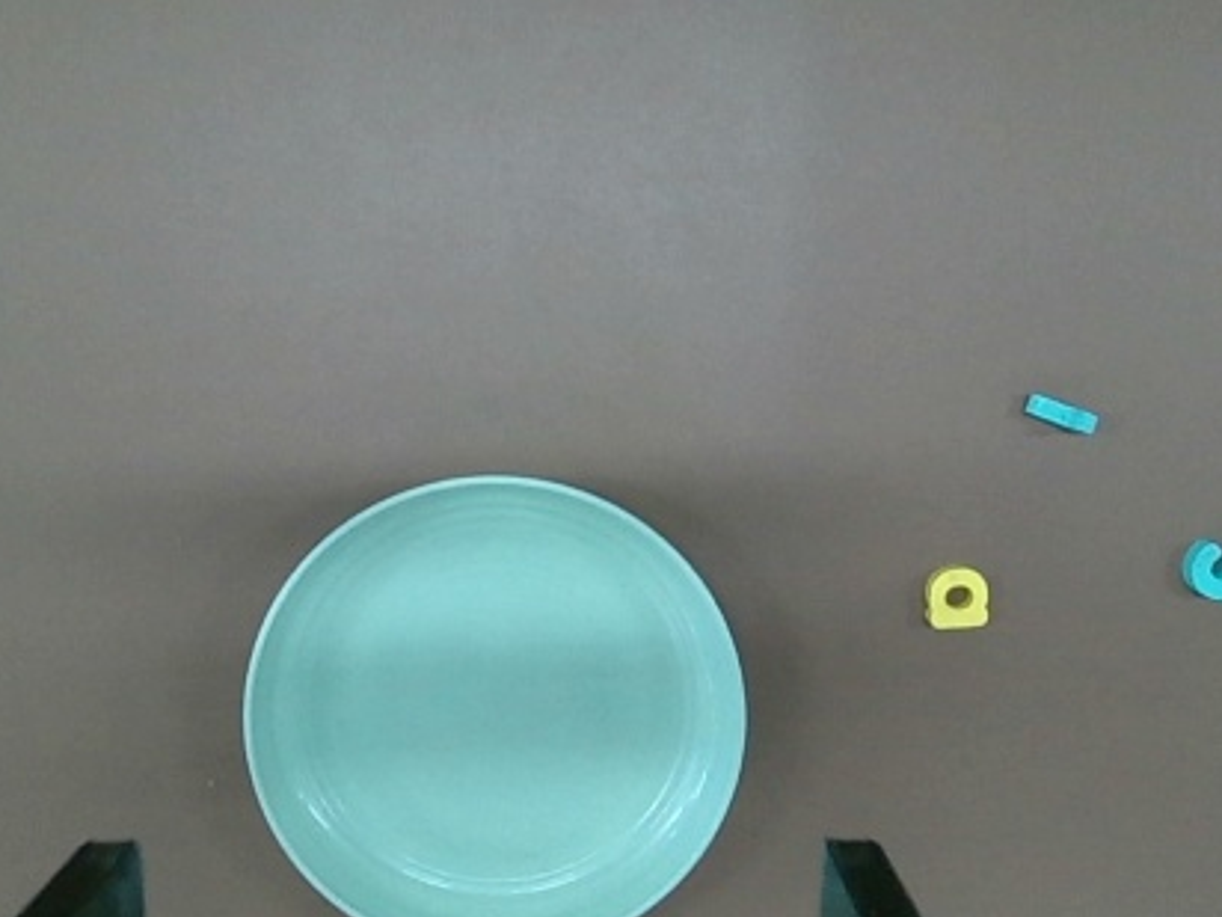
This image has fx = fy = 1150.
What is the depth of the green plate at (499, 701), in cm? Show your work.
Actual size ≈ 19.6 cm
Opposite edges: (244, 718), (742, 718)
Size in pixels = 742 - 244 = 498 px
Depth = focal length × actual size / size in pixels = 1150 × 19.6 / 498 = 45.3 cm
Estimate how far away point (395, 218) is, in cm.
45.7
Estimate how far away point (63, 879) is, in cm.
13.6
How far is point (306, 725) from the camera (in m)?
0.465
